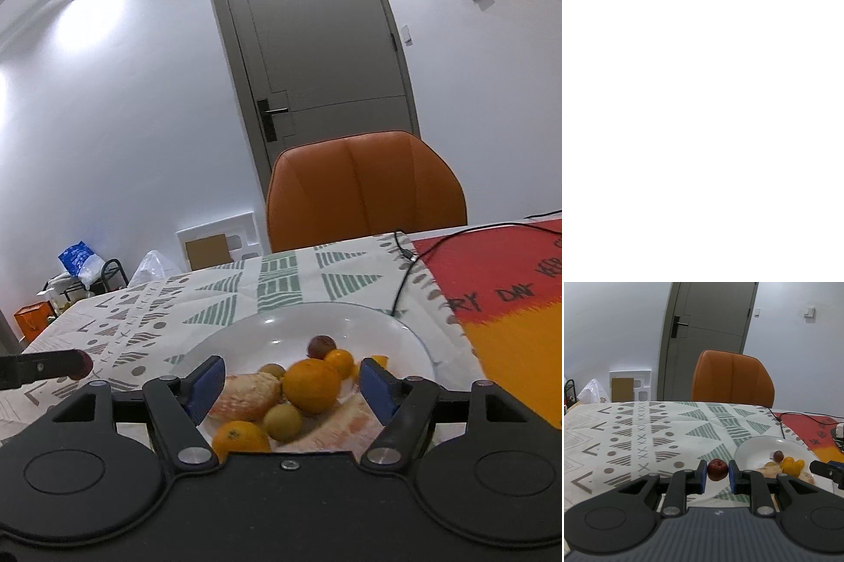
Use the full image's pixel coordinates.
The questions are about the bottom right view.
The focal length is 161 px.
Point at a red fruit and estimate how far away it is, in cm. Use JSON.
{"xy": [717, 469], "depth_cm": 13.6}
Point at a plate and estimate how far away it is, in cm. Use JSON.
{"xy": [754, 448], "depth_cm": 31.3}
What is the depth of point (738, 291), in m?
1.235
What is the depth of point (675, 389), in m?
1.629
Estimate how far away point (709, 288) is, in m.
1.143
